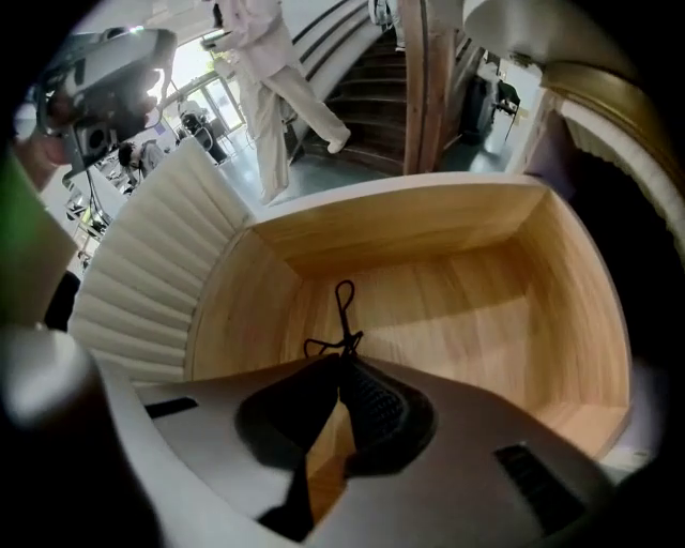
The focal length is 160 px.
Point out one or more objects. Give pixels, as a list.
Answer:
- open wooden drawer [460, 305]

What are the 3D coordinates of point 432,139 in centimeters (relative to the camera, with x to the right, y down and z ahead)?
(39.3, -60.5, 54.3)

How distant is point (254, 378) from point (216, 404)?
2.3 centimetres

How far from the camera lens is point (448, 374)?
0.13 meters

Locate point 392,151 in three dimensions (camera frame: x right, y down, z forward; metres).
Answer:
(0.362, -0.945, 1.034)

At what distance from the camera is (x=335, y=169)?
4.110 ft

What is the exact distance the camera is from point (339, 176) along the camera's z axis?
3.967ft

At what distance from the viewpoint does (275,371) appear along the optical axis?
2.87 inches

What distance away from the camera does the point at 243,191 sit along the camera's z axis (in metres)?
1.46

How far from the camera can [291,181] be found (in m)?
1.32

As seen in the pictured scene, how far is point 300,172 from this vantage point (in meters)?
1.34

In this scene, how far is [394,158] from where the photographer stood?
3.243ft
